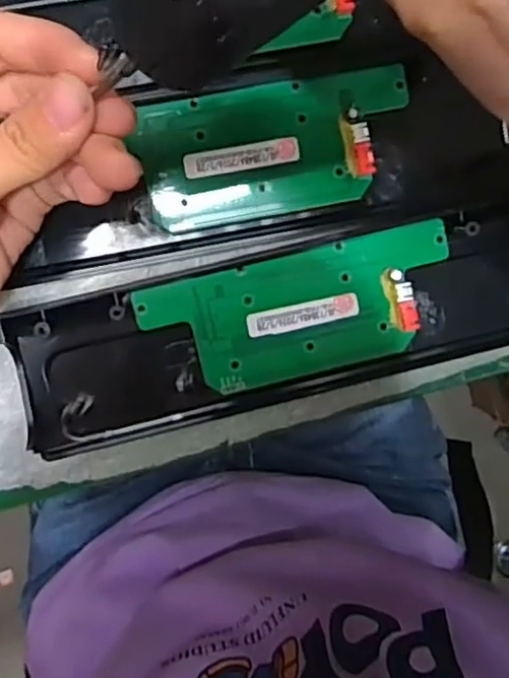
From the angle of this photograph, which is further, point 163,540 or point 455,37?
point 163,540

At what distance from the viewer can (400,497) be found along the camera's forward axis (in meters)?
0.464

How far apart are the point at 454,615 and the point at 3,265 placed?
0.232m

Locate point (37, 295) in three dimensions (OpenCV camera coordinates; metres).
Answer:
(-0.094, -0.019, 0.281)

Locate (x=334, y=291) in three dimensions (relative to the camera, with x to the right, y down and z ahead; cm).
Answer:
(3.5, -2.1, 28.2)

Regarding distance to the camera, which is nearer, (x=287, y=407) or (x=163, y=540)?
(x=287, y=407)

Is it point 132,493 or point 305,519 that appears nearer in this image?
point 305,519

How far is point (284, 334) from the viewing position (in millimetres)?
284

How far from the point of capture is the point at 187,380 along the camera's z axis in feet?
0.951

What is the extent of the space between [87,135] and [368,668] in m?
0.223

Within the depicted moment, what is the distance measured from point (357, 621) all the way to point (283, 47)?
0.245 meters

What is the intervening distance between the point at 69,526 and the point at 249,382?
0.245m

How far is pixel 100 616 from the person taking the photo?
425 millimetres

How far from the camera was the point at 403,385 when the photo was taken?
30.5cm

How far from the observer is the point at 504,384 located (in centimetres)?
97.2

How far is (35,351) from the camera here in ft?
0.920

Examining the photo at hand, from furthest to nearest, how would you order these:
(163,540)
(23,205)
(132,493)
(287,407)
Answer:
(132,493)
(163,540)
(287,407)
(23,205)

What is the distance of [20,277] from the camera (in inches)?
11.04

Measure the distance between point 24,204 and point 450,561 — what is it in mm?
353

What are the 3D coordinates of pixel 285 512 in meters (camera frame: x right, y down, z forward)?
(0.020, 0.109, 0.417)

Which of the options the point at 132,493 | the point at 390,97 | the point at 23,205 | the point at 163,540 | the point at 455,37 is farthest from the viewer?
the point at 132,493

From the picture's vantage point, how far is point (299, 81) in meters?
0.270

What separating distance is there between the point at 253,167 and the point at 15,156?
0.112 metres
